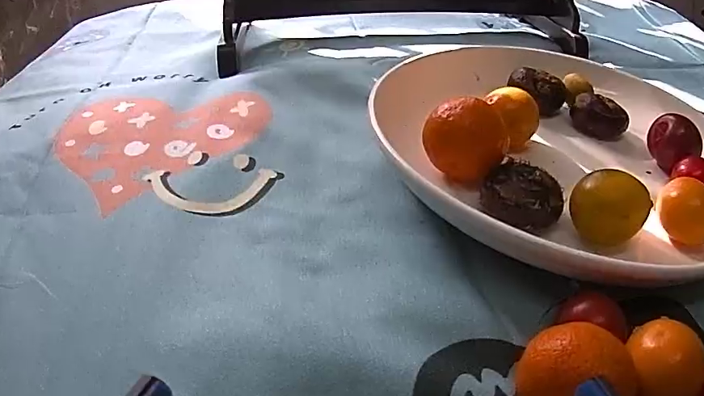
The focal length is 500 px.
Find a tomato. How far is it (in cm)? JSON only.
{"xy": [588, 305], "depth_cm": 18.2}
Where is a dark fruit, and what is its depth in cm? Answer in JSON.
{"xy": [597, 116], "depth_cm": 30.8}
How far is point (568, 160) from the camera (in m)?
0.294
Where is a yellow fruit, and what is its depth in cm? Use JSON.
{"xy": [516, 105], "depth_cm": 28.1}
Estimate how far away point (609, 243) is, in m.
0.222
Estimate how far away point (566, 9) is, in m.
0.448
